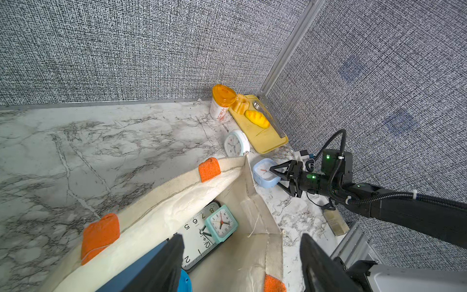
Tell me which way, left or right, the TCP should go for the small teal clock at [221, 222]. left
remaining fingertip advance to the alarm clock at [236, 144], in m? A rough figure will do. 0.42
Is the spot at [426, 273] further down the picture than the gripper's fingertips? yes
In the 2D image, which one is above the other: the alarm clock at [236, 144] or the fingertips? the alarm clock at [236, 144]
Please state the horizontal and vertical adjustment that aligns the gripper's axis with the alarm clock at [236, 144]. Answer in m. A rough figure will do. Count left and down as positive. (0.01, 0.14)
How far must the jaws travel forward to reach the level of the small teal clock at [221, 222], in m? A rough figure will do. 0.21
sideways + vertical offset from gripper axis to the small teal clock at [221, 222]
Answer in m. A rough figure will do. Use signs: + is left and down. (0.04, 0.23)
